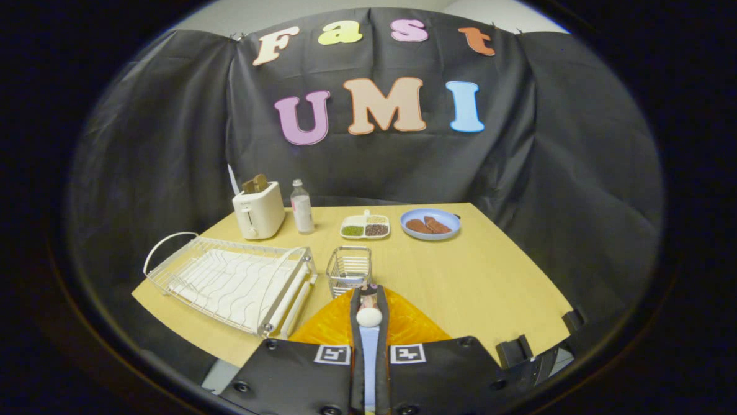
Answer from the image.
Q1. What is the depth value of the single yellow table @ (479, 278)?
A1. about 15 inches

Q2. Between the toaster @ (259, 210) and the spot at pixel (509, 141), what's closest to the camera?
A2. the toaster @ (259, 210)

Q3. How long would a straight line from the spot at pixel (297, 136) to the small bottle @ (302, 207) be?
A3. about 19 inches

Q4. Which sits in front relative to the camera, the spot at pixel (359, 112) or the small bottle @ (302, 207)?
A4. the small bottle @ (302, 207)

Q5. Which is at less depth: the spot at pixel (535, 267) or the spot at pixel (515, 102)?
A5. the spot at pixel (535, 267)

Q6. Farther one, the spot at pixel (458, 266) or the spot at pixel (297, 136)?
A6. the spot at pixel (297, 136)

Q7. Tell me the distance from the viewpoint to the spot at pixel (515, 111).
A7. about 27 inches

